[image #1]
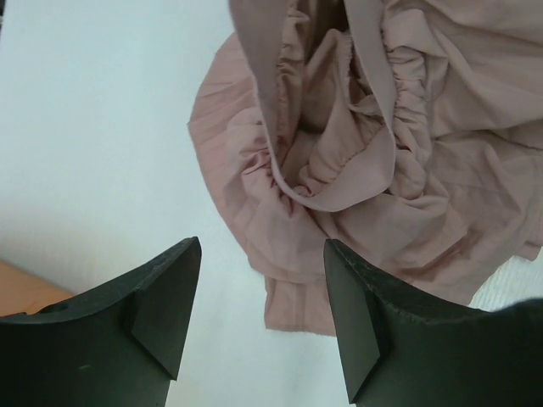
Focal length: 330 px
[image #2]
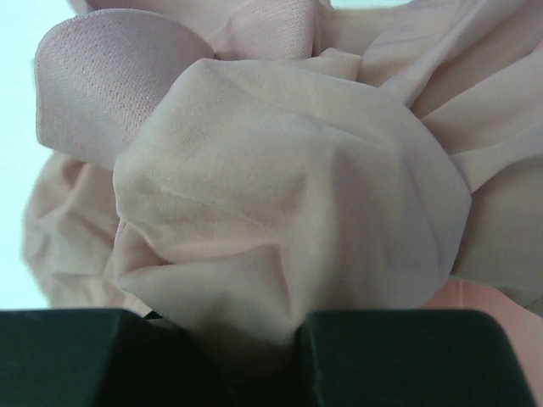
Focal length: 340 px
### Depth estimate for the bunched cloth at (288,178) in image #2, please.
Approx. 0.074 meters

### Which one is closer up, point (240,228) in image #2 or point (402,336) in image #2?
Point (402,336) in image #2

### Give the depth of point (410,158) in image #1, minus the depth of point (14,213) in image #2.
-0.143 meters

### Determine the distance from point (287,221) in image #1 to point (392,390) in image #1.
Approx. 0.154 meters

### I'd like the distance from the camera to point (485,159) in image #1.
Approx. 0.228 meters

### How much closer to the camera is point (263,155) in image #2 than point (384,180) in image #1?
0.112 meters

